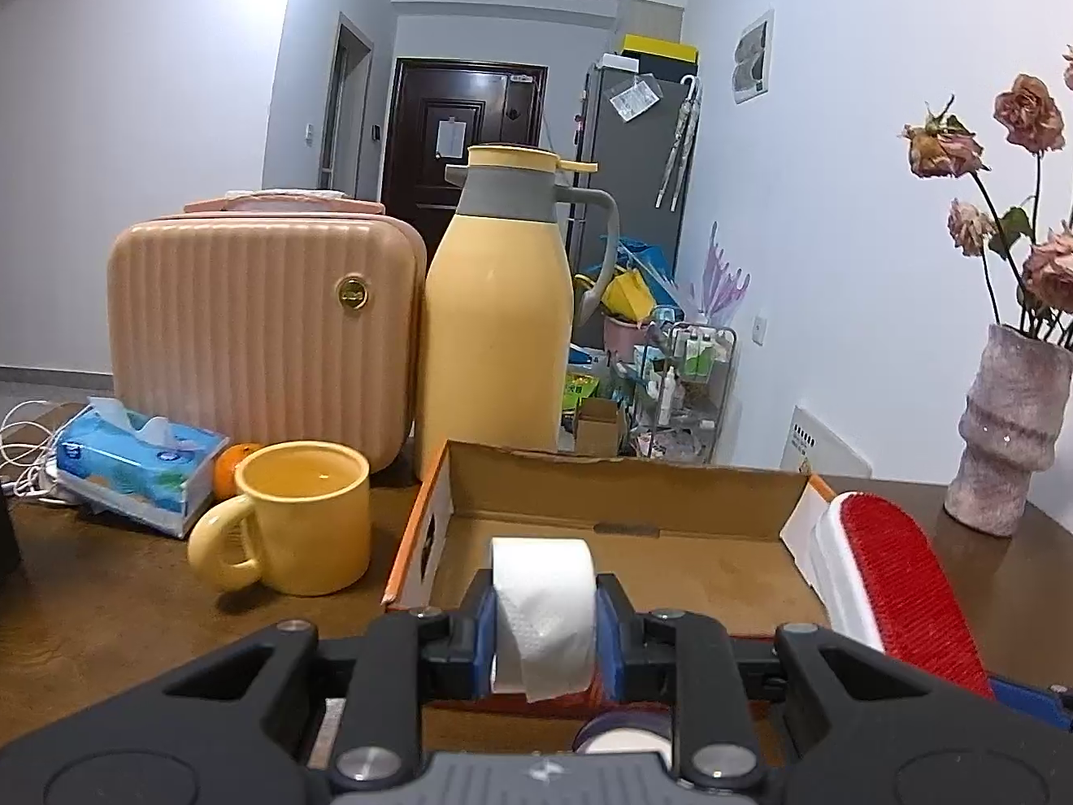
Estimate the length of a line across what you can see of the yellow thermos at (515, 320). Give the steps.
Actual size ≈ 13.4 cm
Edges: (424, 303), (572, 331)
Size in pixels = √((572 − 424)² + (331 − 303)²) = 151 px
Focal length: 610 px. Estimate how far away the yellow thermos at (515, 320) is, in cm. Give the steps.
Distance from the camera = focal length × actual size / size in pixels = 610 × 13.4 / 151 = 54.1 cm
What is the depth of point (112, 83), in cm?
201.7
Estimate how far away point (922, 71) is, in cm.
96.6
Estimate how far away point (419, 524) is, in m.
0.362
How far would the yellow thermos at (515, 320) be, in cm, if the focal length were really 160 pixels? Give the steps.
Distance from the camera = focal length × actual size / size in pixels = 160 × 13.4 / 151 = 14.2 cm
